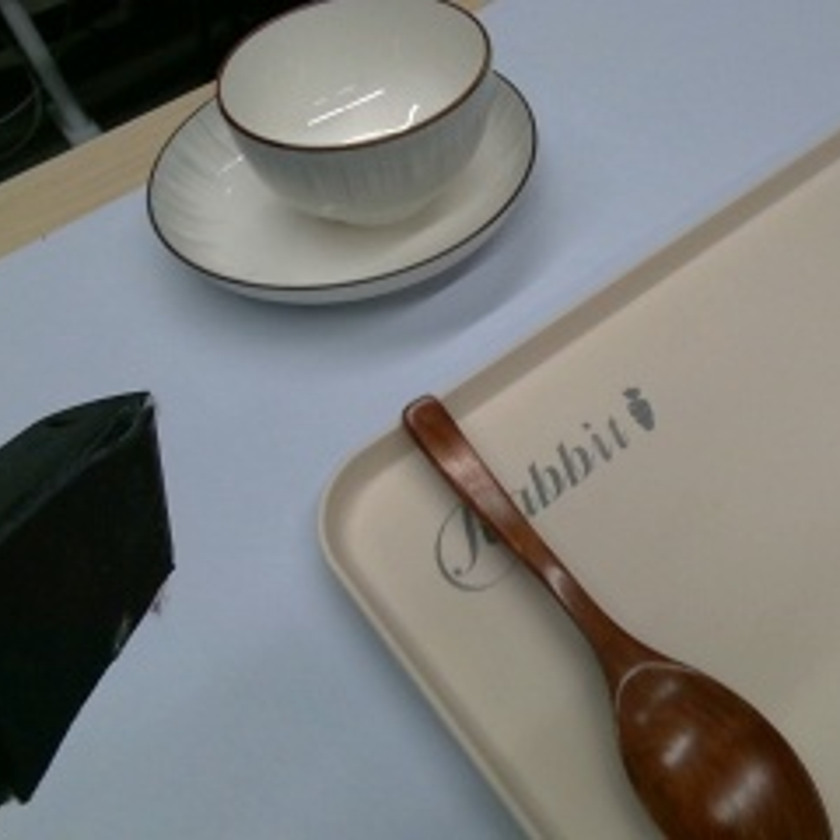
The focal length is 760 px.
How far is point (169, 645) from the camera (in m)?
0.252
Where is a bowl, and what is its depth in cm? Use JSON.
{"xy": [355, 85], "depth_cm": 35.4}
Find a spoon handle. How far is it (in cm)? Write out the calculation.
Pixel: (432, 428)
Edges: (407, 406), (631, 666)
Size in pixels = √((631 − 407)² + (666 − 406)²) = 343 px
Physical size ≈ 11.8 cm
Distance from the camera = focal length × physical size ÷ size in pixels = 760 × 11.8 ÷ 343 = 26.1 cm
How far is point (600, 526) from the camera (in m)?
0.259
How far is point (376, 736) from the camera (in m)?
0.229
